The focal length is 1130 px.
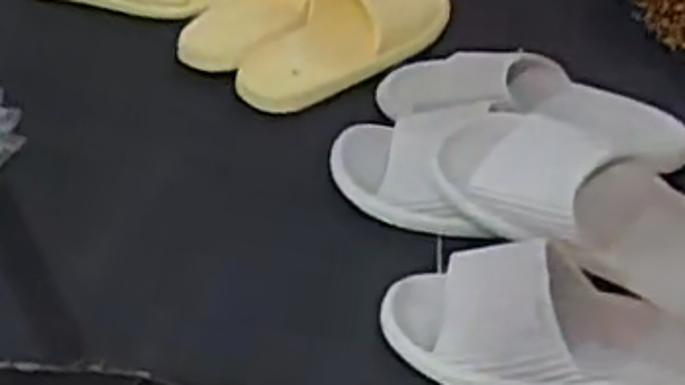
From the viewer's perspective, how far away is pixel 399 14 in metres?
1.178

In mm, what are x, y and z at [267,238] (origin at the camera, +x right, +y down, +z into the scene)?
(-65, 40, 984)

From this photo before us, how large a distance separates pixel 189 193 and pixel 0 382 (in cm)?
28.3

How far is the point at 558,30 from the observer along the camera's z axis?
116.7 centimetres

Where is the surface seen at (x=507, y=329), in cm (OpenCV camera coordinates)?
(11.5, 9.5, 79.1)

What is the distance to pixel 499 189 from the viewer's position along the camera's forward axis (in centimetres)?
86.9

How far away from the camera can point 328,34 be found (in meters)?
1.133

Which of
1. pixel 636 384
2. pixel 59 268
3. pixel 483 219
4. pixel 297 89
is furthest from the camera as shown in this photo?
pixel 297 89

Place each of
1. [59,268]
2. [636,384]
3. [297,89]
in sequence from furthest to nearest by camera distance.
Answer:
[297,89], [59,268], [636,384]

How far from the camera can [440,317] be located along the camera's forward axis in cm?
81.9

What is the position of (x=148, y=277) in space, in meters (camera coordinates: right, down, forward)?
(-0.168, 0.074, 0.980)

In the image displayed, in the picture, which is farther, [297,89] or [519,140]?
[297,89]

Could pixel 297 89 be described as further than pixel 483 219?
Yes

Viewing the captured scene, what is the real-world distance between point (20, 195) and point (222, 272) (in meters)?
0.193

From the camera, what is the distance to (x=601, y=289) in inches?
32.84

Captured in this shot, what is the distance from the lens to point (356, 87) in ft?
3.690

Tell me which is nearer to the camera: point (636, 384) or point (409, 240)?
point (636, 384)

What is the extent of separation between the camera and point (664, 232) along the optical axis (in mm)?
850

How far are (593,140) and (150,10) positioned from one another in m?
0.580

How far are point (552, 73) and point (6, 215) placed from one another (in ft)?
1.716

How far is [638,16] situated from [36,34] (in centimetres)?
66.4

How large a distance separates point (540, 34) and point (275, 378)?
54.7 centimetres

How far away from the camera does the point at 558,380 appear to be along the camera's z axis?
0.791 m
